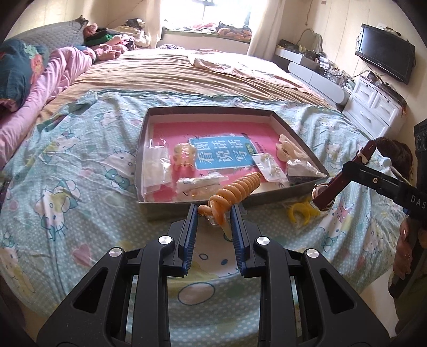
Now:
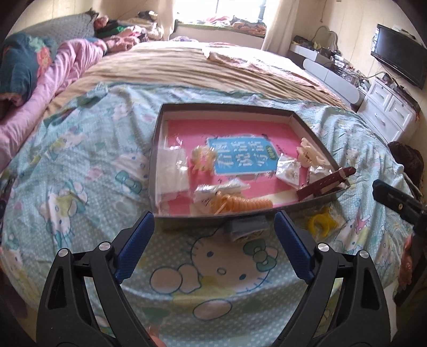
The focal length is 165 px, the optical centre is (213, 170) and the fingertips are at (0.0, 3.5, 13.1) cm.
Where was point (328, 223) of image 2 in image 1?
[308, 211]
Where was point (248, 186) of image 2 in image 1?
[226, 178]
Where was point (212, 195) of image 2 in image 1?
[193, 186]
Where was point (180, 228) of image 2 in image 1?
[163, 217]
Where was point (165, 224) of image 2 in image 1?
[149, 214]
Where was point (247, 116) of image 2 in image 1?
[228, 117]
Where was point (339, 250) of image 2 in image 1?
[321, 237]
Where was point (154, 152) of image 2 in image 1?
[140, 151]
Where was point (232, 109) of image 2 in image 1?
[214, 111]
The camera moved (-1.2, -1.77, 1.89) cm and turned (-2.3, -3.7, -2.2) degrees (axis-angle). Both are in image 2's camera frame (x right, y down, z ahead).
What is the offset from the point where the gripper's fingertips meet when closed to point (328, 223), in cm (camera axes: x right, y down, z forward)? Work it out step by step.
In image 1: (308, 211)
Lens distortion: too large to triangulate
Estimated depth ≈ 18.9 cm
Right of the camera ≈ 16.8 cm
Down from the camera ≈ 7.7 cm
Offset = (right, down, depth) - fingertips = (16.8, 7.7, 18.9) - (0.0, 3.5, 13.1) = (16.8, 4.2, 5.8) cm
Would the fingertips close on that exact spot? no
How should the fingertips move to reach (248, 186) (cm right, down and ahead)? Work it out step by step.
In image 1: (226, 178)
Lens distortion: small
With the camera's turn undone = (226, 178) rotated by (2.3, 3.7, 2.2) degrees = (237, 172)
Shift in y = 172 - 186 = -14 px
Pixels from centre = 172 - 170 = 2 px
Depth = (focal length * move down - pixels from centre * move ahead) / shift = (165 * (-1.77) - 2 * 1.89) / (-14) = (-292.05 - 3.78) / (-14) = -295.83 / (-14) = 21.1 cm
Right of the camera = (x - centre x) * depth / focal length = (248 - 213) * 21.1 / 165 = 4.5 cm
Down from the camera = (y - centre y) * depth / focal length = (186 - 170) * 21.1 / 165 = 2.0 cm
Offset = (right, down, depth) - fingertips = (4.5, 2.0, 21.1) - (0.0, 3.5, 13.1) = (4.5, -1.5, 8.0) cm
Would the fingertips close on that exact spot? no
